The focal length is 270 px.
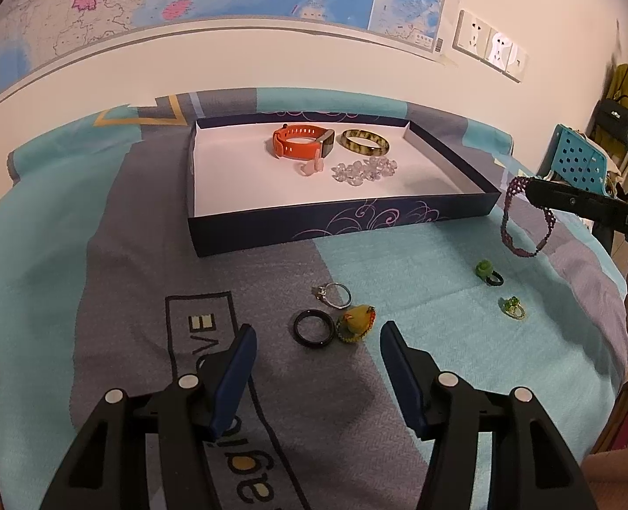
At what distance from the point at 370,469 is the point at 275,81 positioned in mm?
432

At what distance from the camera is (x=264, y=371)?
123 mm

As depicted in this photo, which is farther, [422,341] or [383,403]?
[422,341]

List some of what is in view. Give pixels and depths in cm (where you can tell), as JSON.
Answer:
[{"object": "green-topped ring", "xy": [487, 272]}, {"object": "purple beaded bracelet", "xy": [527, 217]}, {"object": "black ring", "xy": [314, 328]}, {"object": "yellow-green charm", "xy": [356, 323], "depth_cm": 13.8}, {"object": "silver ring", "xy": [337, 293]}, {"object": "dark box", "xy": [342, 222], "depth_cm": 18.8}]

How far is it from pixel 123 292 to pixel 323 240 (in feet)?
0.460

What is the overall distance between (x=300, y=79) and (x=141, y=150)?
0.797 feet

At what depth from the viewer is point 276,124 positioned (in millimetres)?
293

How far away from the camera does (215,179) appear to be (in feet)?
0.734

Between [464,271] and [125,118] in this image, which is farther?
[125,118]

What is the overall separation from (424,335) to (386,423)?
5.9 centimetres

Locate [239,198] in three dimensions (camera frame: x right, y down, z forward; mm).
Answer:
(-60, -46, 208)

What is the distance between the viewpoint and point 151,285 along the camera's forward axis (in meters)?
0.143

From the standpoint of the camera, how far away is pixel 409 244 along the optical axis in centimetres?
20.2

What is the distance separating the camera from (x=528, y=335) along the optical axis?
152 mm

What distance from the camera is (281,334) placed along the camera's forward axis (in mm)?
138

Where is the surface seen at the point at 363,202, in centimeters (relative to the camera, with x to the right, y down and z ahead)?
(3.4, -3.5, 17.9)

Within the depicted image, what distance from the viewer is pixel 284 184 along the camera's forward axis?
0.754 feet

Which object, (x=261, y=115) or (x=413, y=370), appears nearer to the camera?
(x=413, y=370)
